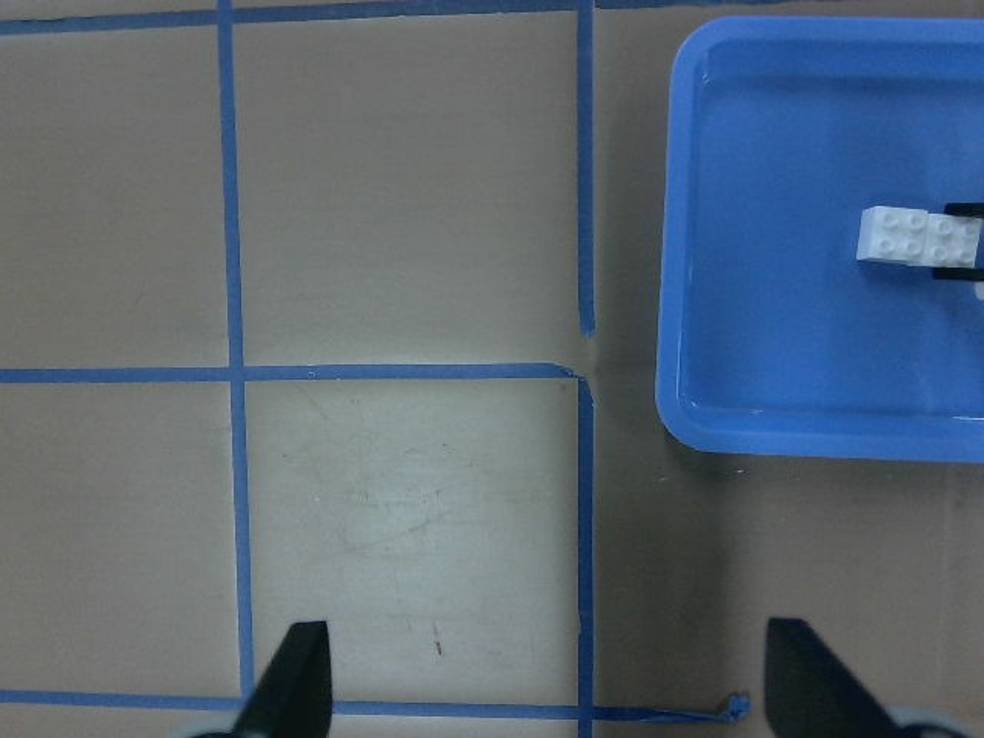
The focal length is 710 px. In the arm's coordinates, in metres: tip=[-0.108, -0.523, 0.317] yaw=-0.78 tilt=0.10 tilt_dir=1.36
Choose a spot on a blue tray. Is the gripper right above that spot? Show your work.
Blue tray: pixel (801, 349)
Spot straight below the gripper: (544, 442)
Gap right in the picture ≈ 0.170 m
Gap up in the picture ≈ 0.060 m
Picture right, in the arm's axes = (cos(yaw), sin(yaw)) = (cos(-0.78), sin(-0.78)) = (0.711, -0.703)
Picture up, in the arm's axes = (-sin(yaw), cos(yaw)) = (0.703, 0.711)
Move = gap right × picture right + gap up × picture up = 0.170 × (0.711, -0.703) + 0.060 × (0.703, 0.711) = (0.163, -0.077) m
New position = tip + move = (-0.108, -0.523) + (0.163, -0.077) = (0.055, -0.600) m
Distance to move = √(0.163² + (-0.077)²) = 0.180 m
Lined up (within 0.02 m)? 0.180 ≥ 0.02, so no
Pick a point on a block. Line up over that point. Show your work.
Block: pixel (894, 231)
Spot straight below the gripper: (544, 442)
Gap right in the picture ≈ 0.218 m
Gap up in the picture ≈ 0.132 m
Picture right, in the arm's axes = (cos(yaw), sin(yaw)) = (cos(-0.78), sin(-0.78)) = (0.711, -0.703)
Picture up, in the arm's axes = (-sin(yaw), cos(yaw)) = (0.703, 0.711)
Move = gap right × picture right + gap up × picture up = 0.218 × (0.711, -0.703) + 0.132 × (0.703, 0.711) = (0.248, -0.059) m
New position = tip + move = (-0.108, -0.523) + (0.248, -0.059) = (0.140, -0.582) m
Distance to move = √(0.248² + (-0.059)²) = 0.255 m
Lined up before the move (within 0.02 m)? 0.255 ≥ 0.02, so no
